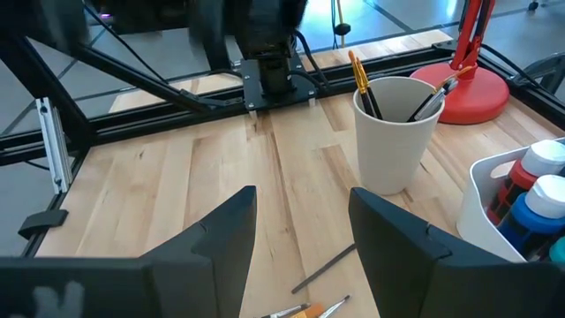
Q1. Estimate the distance from the camera to pixel 33,78. Report lengths in mm.
A1. 423 mm

Q2. Could you check which is nearer to the camera, pixel 207,226 or pixel 553,130?
A2. Pixel 207,226

Q3. Judge whether pixel 470,70 lies more than 250 mm away from the camera. (Y/N)
A3. Y

Q4. Pixel 532,99 and pixel 403,80: which of them is farther from the lens?
A4. Pixel 532,99

Q5. How long would a straight line from pixel 335,148 to pixel 403,80 be (mm)?
A5. 145 mm

Q6. What's the distance to pixel 335,148 from the camera position (mm)?
A6. 426 mm

Q7. How far apart, point to point, are pixel 553,130 and pixel 532,99 (mm)?
A7. 61 mm

